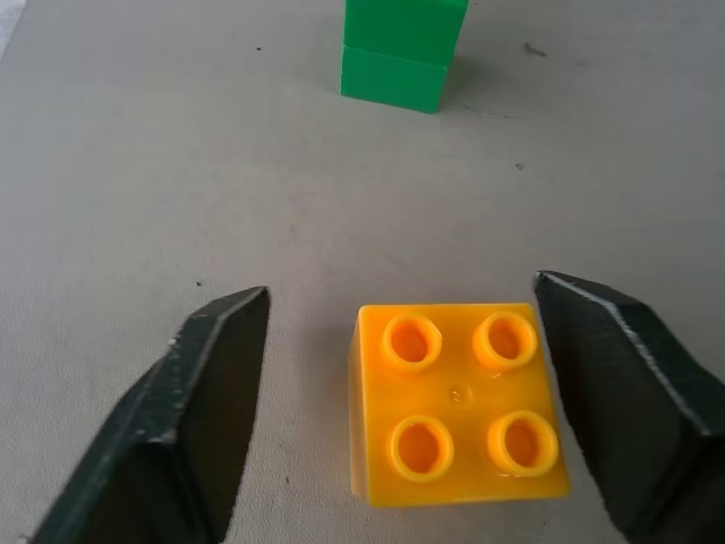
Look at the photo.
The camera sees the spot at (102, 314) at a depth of 4.1 inches.
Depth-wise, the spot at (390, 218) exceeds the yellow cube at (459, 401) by 1.7 inches.
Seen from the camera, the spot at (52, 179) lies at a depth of 4.6 inches.
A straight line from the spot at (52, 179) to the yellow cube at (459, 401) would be 4.6 inches long.
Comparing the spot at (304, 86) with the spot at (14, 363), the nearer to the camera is the spot at (14, 363).
